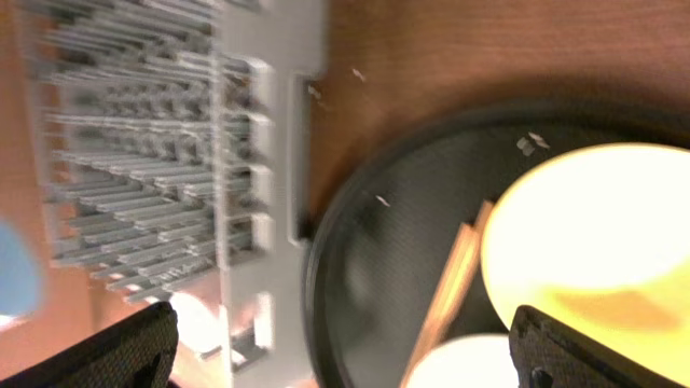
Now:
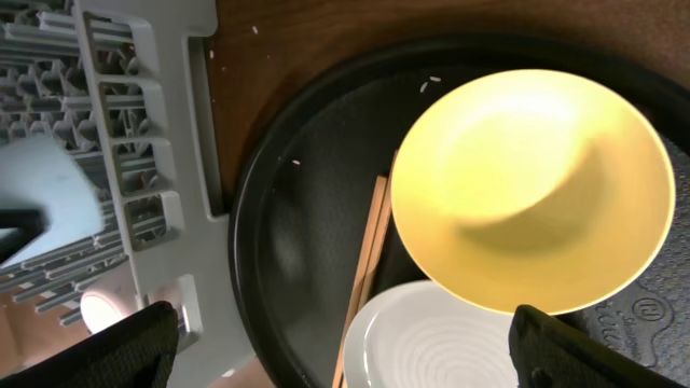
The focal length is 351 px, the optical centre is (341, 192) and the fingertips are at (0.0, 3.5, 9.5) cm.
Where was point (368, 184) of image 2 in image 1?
[451, 230]
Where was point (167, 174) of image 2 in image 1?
[263, 198]
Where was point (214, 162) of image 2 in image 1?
[300, 189]
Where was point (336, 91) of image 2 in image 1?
[432, 137]
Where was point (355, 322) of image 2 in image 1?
[421, 366]
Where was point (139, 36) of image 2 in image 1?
[256, 74]
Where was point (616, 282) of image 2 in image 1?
out of view
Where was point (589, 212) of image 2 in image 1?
out of view
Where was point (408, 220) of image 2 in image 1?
[497, 273]
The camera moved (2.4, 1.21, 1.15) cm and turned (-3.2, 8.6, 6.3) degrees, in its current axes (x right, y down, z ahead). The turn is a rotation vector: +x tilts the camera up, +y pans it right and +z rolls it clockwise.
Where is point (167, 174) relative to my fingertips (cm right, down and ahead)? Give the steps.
In image 1: (263, 198)
Lens distortion: small
Corrected for the turn = (263, 198) rotated by (3.2, -8.6, -6.3) degrees = (206, 190)
Shift in x = 206 − 167 = 39 px
Pixels from centre = 206 − 341 = -135 px
Depth = (focal length × move right − pixels from centre × move ahead) ÷ shift = (351 × 2.4 − (-135) × 1.15) ÷ 39 = (842.4 − (-155.25)) ÷ 39 = 997.65 ÷ 39 = 25.6 cm
Right of the camera = (x − centre x) × depth ÷ focal length = (167 − 341) × 25.6 ÷ 351 = -12.7 cm
Down from the camera = (y − centre y) × depth ÷ focal length = (174 − 192) × 25.6 ÷ 351 = -1.3 cm
From the fingertips = (right, down, depth) − fingertips = (-12.7, -1.3, 25.6) − (0.0, 3.5, 9.5) = (-12.7, -4.8, 16.1) cm
Is that point where the fingertips would close? no
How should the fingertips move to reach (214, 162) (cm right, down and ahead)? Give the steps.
In image 1: (300, 189)
Lens distortion: small
Corrected for the turn = (300, 189) rotated by (3.2, -8.6, -6.3) degrees = (244, 177)
Shift in x = 244 − 214 = 30 px
Pixels from centre = 244 − 341 = -97 px
Depth = (focal length × move right − pixels from centre × move ahead) ÷ shift = (351 × 2.4 − (-97) × 1.15) ÷ 30 = (842.4 − (-111.55)) ÷ 30 = 953.95 ÷ 30 = 31.8 cm
Right of the camera = (x − centre x) × depth ÷ focal length = (214 − 341) × 31.8 ÷ 351 = -11.5 cm
Down from the camera = (y − centre y) × depth ÷ focal length = (162 − 192) × 31.8 ÷ 351 = -2.7 cm
From the fingertips = (right, down, depth) − fingertips = (-11.5, -2.7, 31.8) − (0.0, 3.5, 9.5) = (-11.5, -6.2, 22.3) cm
Is that point where the fingertips would close? no
